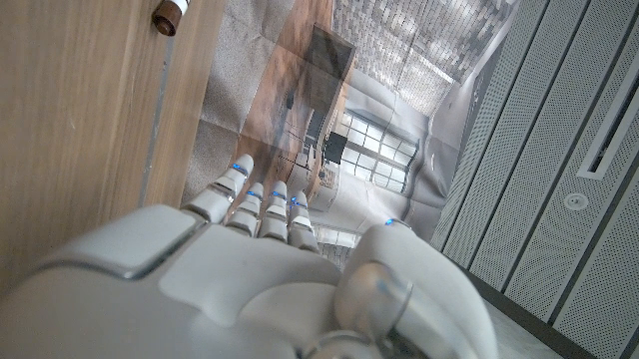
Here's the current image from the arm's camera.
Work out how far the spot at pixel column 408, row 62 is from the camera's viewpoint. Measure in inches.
25.5 inches
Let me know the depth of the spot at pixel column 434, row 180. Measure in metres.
0.762 metres
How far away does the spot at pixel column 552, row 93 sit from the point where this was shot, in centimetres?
116.2 centimetres
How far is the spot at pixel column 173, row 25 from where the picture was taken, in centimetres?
19.9 centimetres
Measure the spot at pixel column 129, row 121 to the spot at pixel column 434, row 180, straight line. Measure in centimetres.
80.9 centimetres
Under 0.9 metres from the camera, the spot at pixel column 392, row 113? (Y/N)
Y
